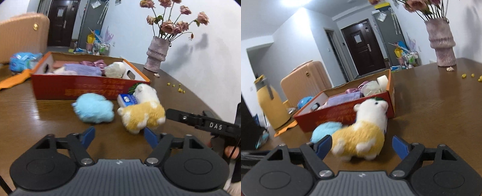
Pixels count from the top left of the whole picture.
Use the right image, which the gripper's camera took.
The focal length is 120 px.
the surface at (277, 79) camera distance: 3.20 m
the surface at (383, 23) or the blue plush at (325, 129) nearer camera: the blue plush at (325, 129)
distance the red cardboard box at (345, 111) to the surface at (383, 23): 3.00 m
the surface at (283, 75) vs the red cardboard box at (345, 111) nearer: the red cardboard box at (345, 111)
